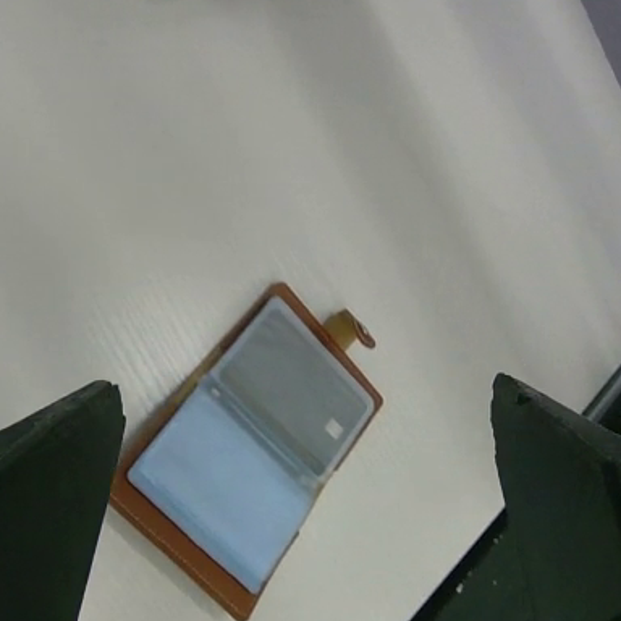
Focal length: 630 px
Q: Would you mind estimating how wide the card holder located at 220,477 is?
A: 99 mm
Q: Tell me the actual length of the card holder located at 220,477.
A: 156 mm
